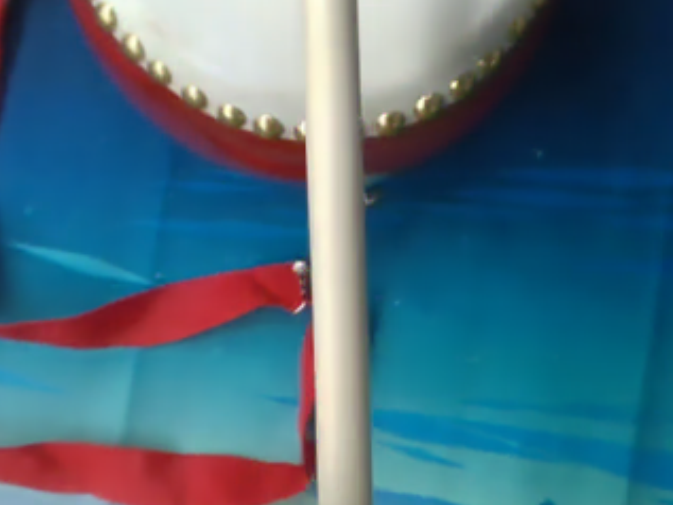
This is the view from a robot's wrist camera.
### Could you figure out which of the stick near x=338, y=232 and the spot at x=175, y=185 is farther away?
The spot at x=175, y=185

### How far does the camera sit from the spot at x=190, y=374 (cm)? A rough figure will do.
40 centimeters

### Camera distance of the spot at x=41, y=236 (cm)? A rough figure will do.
40 centimeters

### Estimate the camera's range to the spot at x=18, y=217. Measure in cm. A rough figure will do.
40 centimeters

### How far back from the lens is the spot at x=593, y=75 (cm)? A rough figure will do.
42 centimeters

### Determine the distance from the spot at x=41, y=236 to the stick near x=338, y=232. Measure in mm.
277 millimeters

